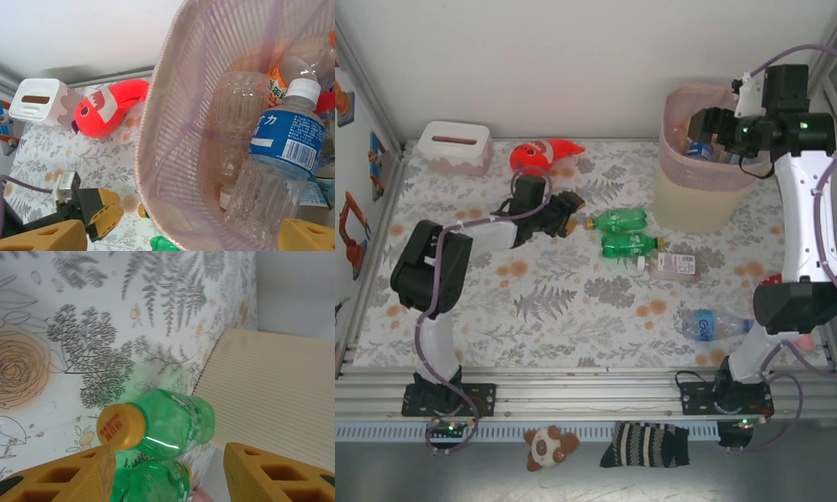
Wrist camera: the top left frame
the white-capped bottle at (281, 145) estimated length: 16 cm
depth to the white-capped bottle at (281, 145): 21 cm
